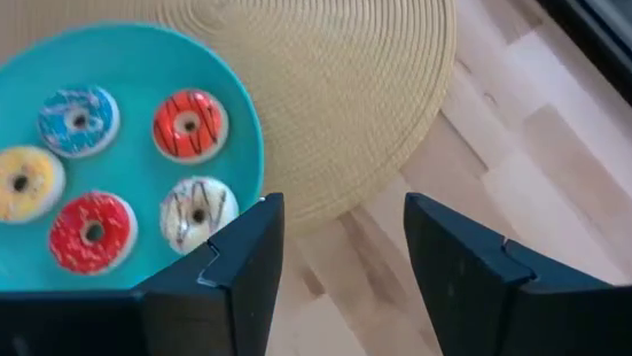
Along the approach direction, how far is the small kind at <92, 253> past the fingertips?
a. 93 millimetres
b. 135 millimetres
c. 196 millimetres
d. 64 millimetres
a. 93 millimetres

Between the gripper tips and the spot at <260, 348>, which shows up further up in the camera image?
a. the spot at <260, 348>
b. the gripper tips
b. the gripper tips

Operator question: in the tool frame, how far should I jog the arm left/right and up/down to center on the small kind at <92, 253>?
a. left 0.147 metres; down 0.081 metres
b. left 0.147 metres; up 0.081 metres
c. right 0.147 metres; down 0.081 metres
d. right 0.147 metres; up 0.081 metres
a. left 0.147 metres; down 0.081 metres

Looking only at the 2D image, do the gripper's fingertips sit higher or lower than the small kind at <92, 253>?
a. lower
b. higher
b. higher

